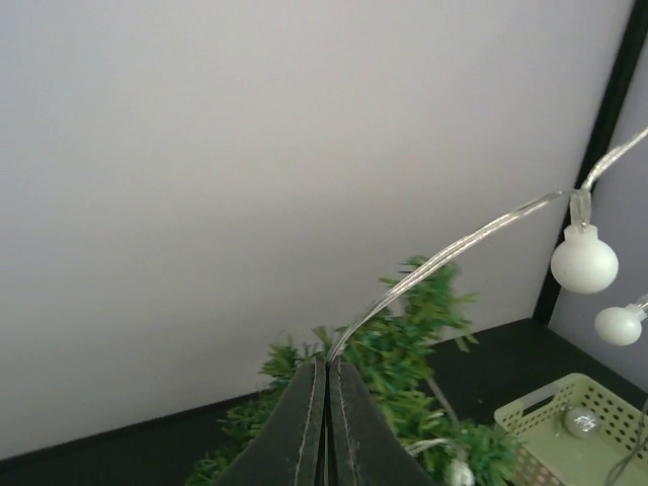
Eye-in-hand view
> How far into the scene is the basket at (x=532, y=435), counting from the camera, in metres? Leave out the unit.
0.614
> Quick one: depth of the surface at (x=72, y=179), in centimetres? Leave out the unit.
46.6
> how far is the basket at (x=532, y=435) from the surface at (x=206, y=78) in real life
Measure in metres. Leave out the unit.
0.699
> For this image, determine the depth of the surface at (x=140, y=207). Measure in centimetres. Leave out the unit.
50.9
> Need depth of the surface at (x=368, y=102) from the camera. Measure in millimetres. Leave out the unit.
574
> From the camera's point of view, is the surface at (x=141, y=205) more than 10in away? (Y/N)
Y
